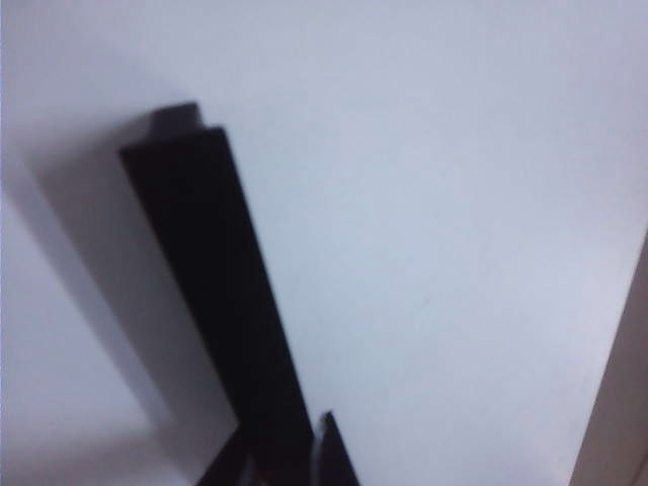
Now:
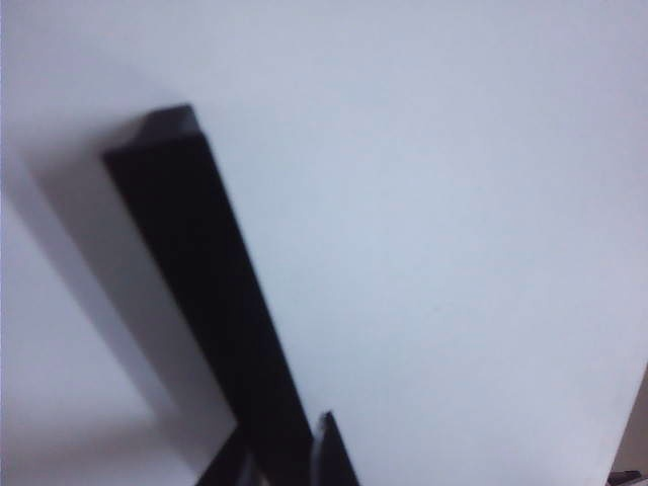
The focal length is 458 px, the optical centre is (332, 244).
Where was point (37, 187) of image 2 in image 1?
moved
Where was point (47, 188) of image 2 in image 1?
moved
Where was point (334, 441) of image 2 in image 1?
on the gripper
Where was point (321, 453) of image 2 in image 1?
on the gripper
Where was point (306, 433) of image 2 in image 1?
on the gripper
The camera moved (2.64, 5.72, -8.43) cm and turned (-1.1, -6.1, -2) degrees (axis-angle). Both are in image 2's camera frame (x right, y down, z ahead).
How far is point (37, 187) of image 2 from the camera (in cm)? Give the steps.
Match in image 1: it moved, so can't triangulate
Estimated depth ≈ 8.4 cm
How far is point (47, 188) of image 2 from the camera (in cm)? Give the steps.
Match in image 1: it moved, so can't triangulate
Estimated depth ≈ 8.4 cm
